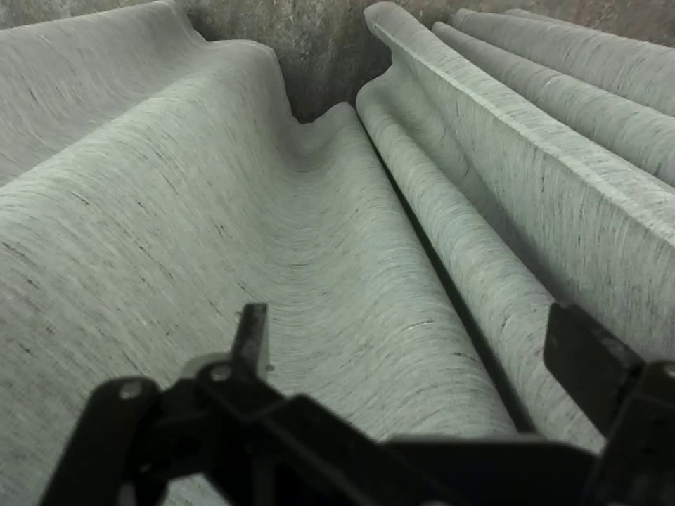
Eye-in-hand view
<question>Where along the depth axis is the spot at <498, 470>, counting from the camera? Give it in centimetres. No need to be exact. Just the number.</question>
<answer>9</answer>
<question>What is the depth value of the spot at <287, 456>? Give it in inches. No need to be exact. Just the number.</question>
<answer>3</answer>
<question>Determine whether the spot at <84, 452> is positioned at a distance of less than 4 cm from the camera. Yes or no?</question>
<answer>no</answer>
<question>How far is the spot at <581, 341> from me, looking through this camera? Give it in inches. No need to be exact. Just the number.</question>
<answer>6</answer>
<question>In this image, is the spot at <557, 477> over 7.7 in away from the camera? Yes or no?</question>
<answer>no</answer>
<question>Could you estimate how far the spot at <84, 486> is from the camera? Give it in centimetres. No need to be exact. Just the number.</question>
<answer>8</answer>
